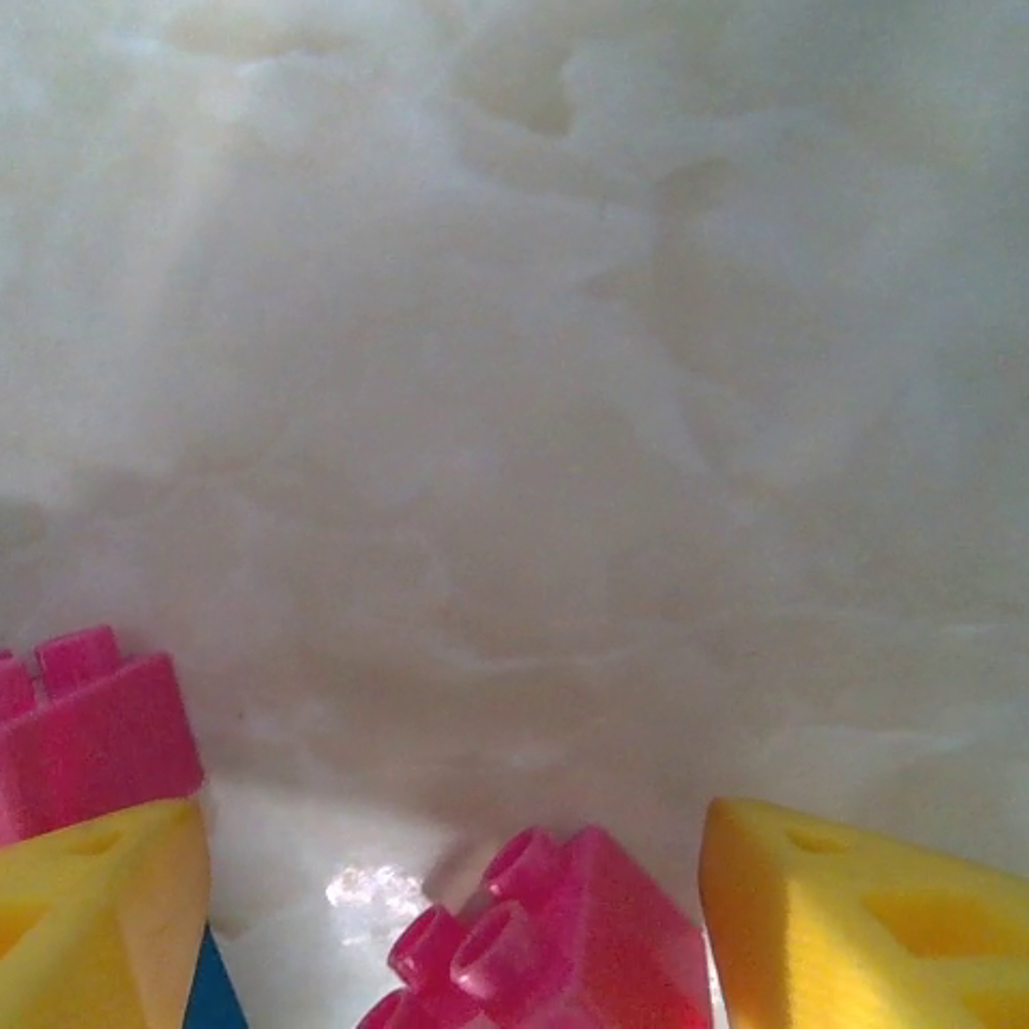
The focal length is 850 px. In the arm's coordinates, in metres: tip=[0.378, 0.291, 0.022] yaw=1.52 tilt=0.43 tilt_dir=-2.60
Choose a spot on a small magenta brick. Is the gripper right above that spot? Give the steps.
Small magenta brick: at (556, 942)
Going straight down, the gripper lands at: (479, 798)
Offset right in the image ≈ 0.011 m
Offset up in the image ≈ -0.008 m
Image right, in the arm's axes = (cos(yaw), sin(yaw)) = (cos(1.52), sin(1.52)) = (0.051, 0.999)
Image up, in the arm's axes = (-sin(yaw), cos(yaw)) = (-0.999, 0.051)
Move = offset right × image right + offset up × image up = 0.011 × (0.051, 0.999) + (-0.008) × (-0.999, 0.051) = (0.009, 0.011) m
Goal = tip + move = (0.378, 0.291) + (0.009, 0.011) = (0.387, 0.302) m
Distance to move = √(0.009² + 0.011²) = 0.014 m
Lined up (within 0.02 m)? 0.014 < 0.02, so yes
